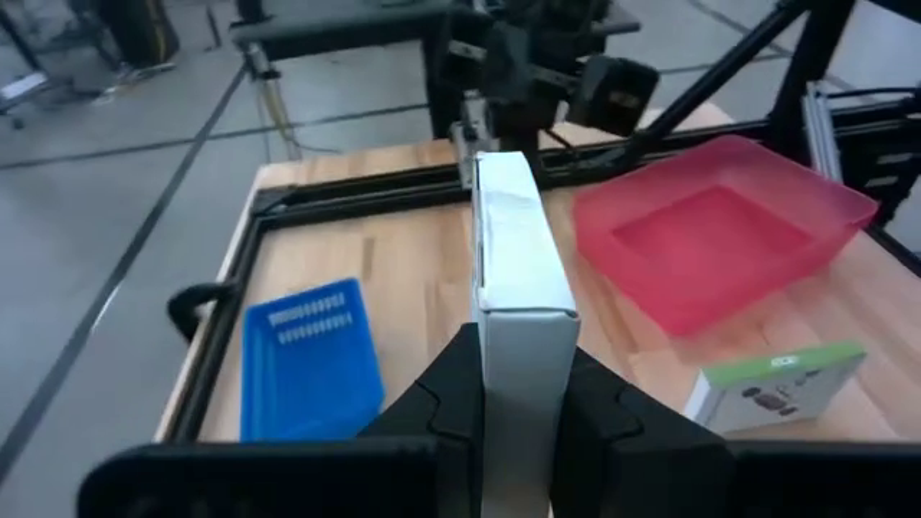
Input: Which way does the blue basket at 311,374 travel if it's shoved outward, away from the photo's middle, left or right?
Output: left
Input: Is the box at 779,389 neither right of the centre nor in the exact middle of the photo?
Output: no
